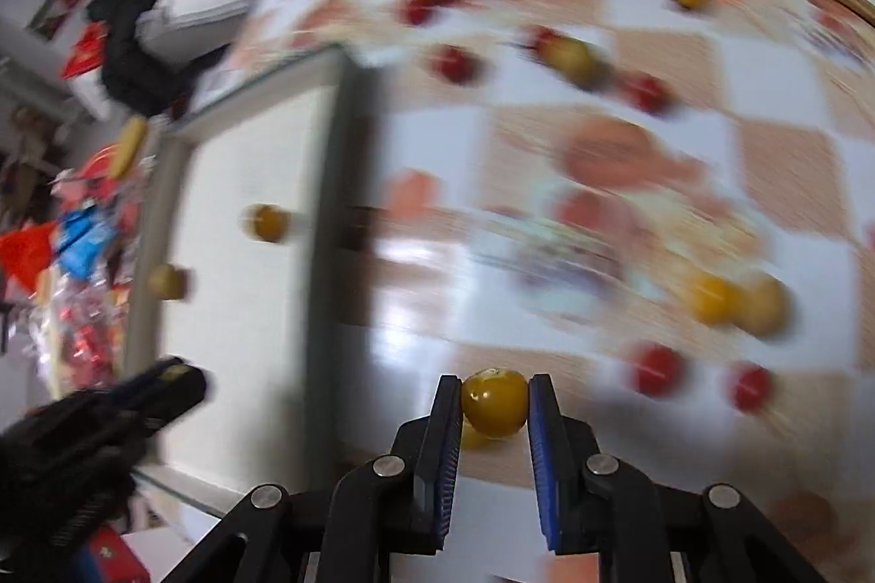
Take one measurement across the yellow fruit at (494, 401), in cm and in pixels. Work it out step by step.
Real size ≈ 2.1 cm
Opposite edges: (494, 368), (494, 438)
Apparent size = 438 − 368 = 70 px
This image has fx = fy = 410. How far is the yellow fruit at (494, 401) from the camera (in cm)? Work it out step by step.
Depth = focal length × real size / apparent size = 410 × 2.1 / 70 = 12.3 cm
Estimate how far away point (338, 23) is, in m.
0.271
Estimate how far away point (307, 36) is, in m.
0.279
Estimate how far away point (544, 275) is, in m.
0.178
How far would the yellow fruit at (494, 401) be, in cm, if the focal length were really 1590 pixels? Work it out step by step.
Depth = focal length × real size / apparent size = 1590 × 2.1 / 70 = 47.7 cm
